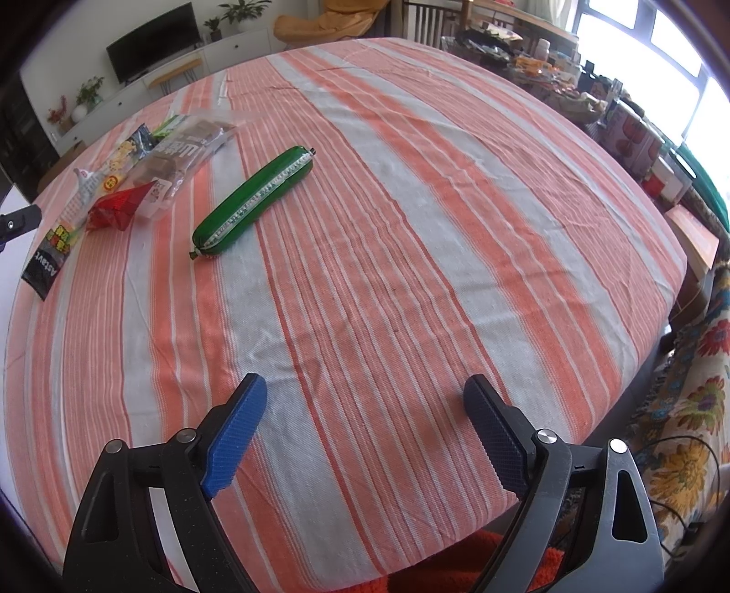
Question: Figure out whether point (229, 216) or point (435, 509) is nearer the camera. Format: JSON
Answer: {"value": "point (435, 509)"}

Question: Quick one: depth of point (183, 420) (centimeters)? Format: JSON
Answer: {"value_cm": 10.8}

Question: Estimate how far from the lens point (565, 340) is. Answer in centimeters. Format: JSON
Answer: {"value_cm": 12.2}

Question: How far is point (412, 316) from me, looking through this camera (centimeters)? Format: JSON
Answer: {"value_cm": 13.1}

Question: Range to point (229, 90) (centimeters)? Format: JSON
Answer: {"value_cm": 29.5}

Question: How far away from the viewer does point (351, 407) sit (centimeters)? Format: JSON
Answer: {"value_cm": 11.4}

